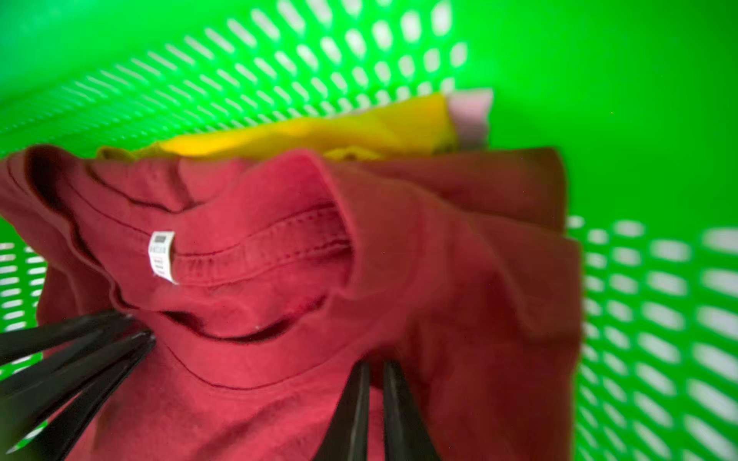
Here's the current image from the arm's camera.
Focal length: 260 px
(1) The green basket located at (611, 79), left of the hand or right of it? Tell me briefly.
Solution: Right, judging by the image.
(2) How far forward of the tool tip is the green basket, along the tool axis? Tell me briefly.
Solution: Around 0.8 cm to go.
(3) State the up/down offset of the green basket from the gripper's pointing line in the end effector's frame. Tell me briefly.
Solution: Jog 9.0 cm up.
